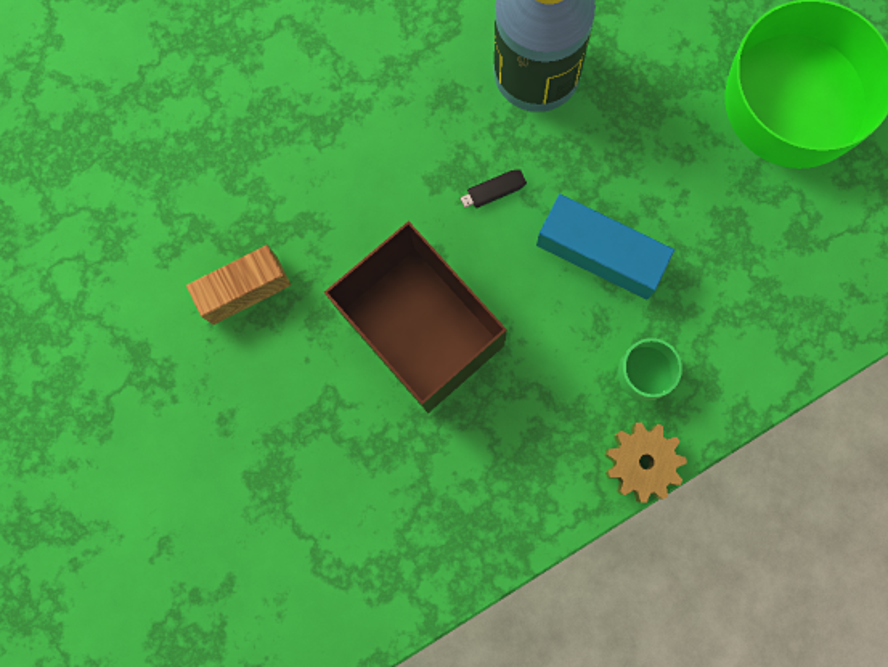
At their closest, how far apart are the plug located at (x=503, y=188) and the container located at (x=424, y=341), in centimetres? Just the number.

4

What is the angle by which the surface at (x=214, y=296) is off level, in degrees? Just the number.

1

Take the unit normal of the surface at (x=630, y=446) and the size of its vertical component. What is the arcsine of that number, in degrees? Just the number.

89

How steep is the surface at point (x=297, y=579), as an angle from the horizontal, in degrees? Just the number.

0

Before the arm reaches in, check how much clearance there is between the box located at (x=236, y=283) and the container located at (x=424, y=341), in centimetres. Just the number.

4

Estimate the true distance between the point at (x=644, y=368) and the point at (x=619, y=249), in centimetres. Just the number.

8

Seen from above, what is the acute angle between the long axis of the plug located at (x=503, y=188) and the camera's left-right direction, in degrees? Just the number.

24

